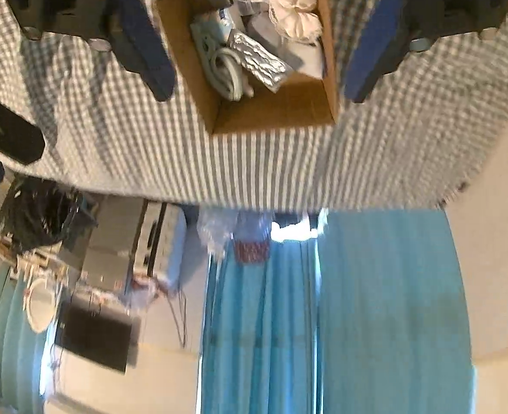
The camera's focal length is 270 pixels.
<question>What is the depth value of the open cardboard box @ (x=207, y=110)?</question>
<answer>It's 0.355 meters away.</answer>
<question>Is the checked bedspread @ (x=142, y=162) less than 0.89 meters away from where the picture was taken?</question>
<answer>yes</answer>
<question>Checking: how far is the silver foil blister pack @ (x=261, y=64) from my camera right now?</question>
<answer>I'd estimate 0.312 meters.</answer>
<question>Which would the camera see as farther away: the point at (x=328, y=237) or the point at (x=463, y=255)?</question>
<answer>The point at (x=328, y=237) is the farther one.</answer>
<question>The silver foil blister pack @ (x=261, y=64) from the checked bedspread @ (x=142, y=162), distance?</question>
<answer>Roughly 0.360 meters.</answer>
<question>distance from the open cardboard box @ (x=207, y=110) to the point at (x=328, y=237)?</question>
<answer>Approximately 1.754 meters.</answer>
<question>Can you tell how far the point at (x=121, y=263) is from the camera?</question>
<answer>Somewhere near 1.712 meters.</answer>
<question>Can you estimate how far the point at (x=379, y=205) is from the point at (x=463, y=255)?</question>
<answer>Around 0.291 meters.</answer>
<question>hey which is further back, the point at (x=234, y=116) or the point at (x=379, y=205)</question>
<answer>The farther one is the point at (x=379, y=205).</answer>
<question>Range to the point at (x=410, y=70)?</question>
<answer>Maybe 0.330 meters.</answer>
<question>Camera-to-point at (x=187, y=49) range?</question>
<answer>Looks like 0.290 meters.</answer>
